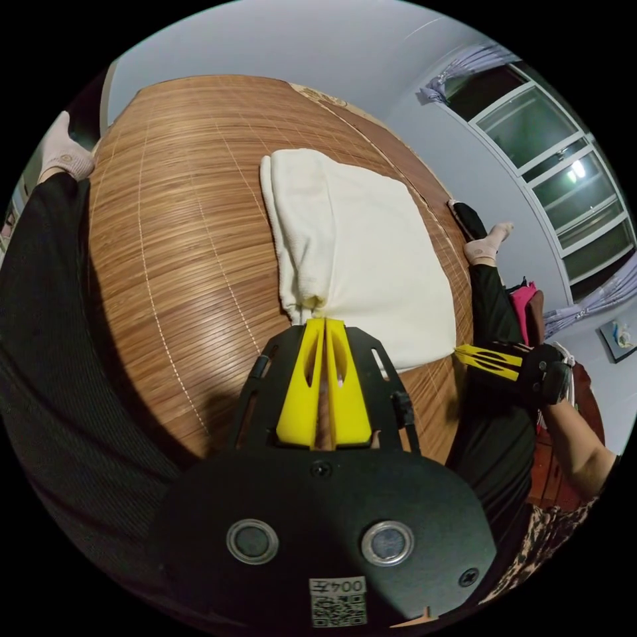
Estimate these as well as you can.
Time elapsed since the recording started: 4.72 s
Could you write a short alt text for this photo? A fisheye view of yellow-tipped grippers at the edge of a folded cream garment on a brown slatted mat, with a person's legs on either side.
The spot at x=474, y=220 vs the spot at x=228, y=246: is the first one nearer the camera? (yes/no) no
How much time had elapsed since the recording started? 4.72 seconds
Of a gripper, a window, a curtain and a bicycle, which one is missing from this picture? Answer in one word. Bicycle
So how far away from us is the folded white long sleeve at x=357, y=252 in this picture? approx. 225 millimeters
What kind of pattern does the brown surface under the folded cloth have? It has many thin wood-toned strips crossed by lines of pale stitching.
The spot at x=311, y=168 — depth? approx. 226 millimeters
